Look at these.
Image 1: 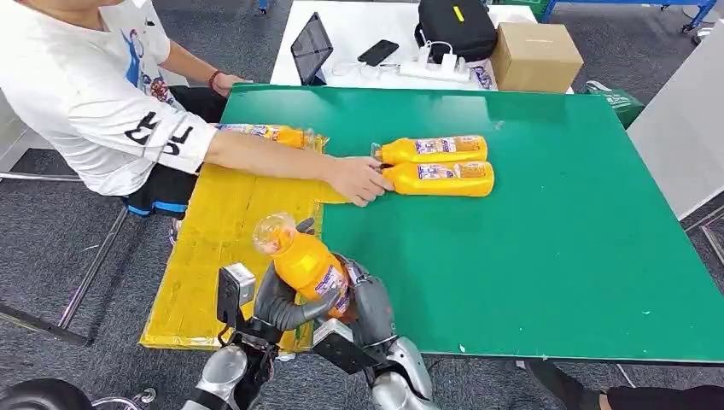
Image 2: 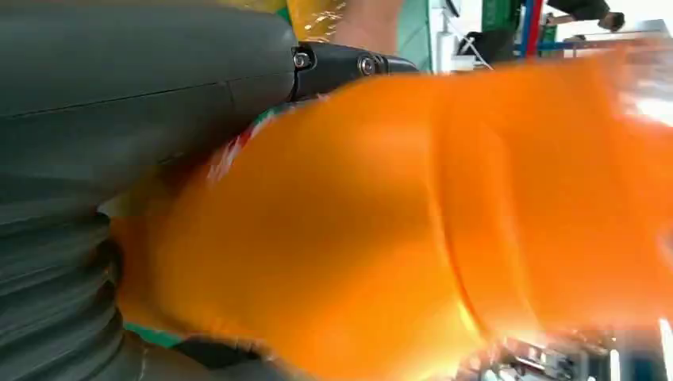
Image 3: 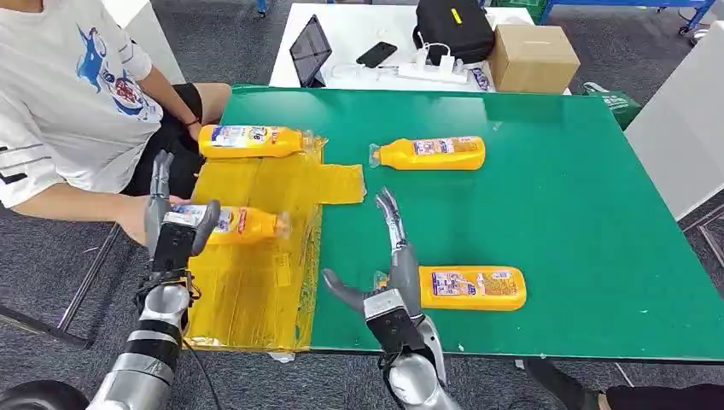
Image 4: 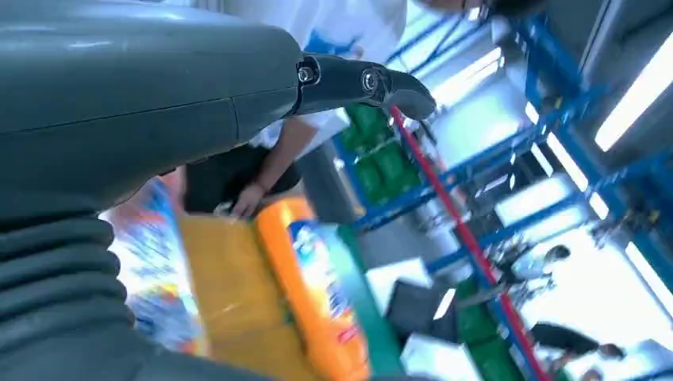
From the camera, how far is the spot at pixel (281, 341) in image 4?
0.420 m
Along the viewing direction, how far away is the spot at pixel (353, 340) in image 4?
0.420 m
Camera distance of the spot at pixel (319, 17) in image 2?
0.414 m
